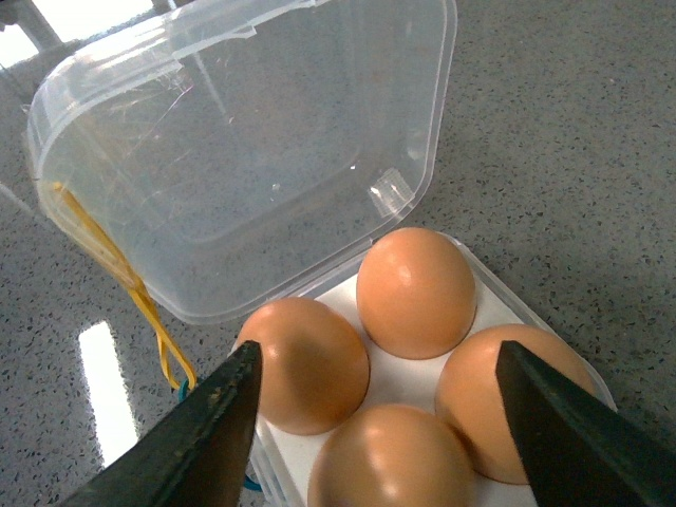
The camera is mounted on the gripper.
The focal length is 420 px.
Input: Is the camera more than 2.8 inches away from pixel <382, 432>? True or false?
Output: True.
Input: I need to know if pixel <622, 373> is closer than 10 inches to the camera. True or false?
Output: True.
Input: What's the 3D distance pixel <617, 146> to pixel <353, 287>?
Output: 6.7 inches.
